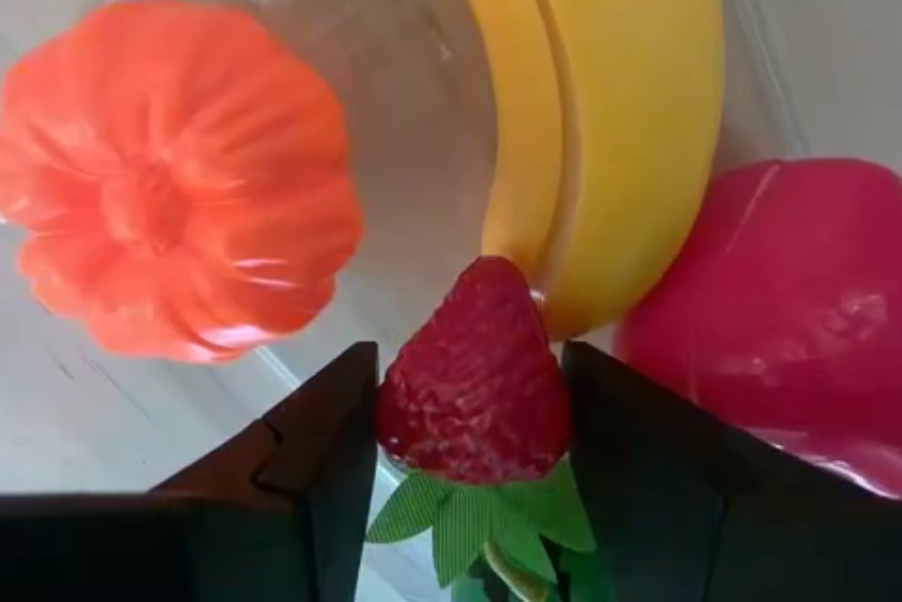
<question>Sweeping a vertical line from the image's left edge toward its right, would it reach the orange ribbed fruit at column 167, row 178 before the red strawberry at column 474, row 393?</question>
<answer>yes</answer>
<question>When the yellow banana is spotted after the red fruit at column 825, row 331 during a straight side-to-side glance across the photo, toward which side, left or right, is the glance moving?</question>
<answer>left</answer>
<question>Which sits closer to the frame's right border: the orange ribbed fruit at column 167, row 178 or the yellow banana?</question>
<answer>the yellow banana</answer>
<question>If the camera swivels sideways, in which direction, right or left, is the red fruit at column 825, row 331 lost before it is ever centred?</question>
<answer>left</answer>
